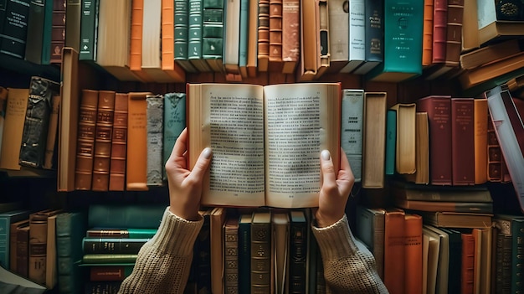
The book page seen at (299,141) is approximately five inches in width.
The book page seen at (299,141) lies at roughly twenty-six inches from the camera.
The length of the teal book seen at (352,129) is about seven inches.
The real-world length of the red book seen at (439,136) comes to approximately seven inches.
